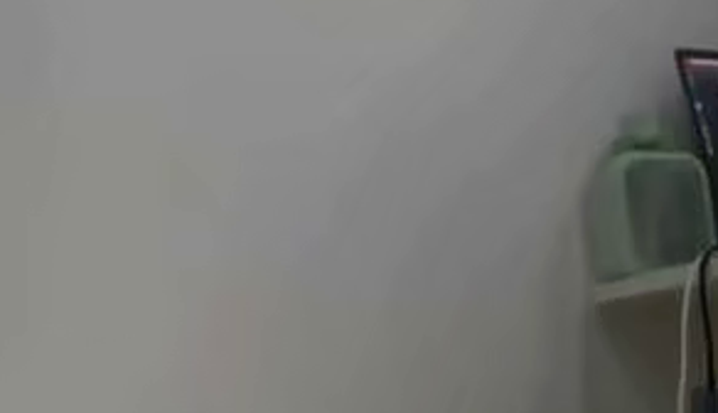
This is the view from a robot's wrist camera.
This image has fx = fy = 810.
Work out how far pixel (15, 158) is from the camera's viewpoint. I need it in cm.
About 68.8cm from the camera.
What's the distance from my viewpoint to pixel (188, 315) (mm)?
Roughly 711mm from the viewpoint.
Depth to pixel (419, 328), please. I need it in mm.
Estimated at 787mm.
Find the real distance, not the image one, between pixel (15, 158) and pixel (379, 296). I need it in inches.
Straight line: 13.9in.
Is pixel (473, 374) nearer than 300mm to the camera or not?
no
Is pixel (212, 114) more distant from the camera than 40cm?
yes
